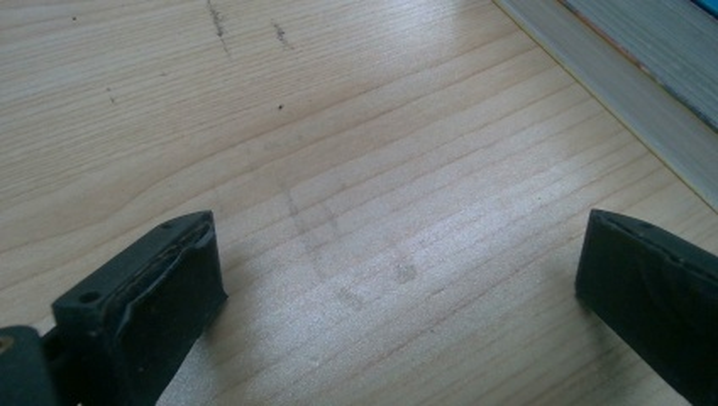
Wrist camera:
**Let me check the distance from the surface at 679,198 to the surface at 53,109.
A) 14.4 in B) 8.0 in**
B) 8.0 in

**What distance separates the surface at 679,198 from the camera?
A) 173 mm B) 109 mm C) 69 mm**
B) 109 mm

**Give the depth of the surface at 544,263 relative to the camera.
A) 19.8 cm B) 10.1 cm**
B) 10.1 cm

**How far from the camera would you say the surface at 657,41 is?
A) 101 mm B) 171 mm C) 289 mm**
A) 101 mm

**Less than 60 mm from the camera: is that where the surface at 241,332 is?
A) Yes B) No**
B) No

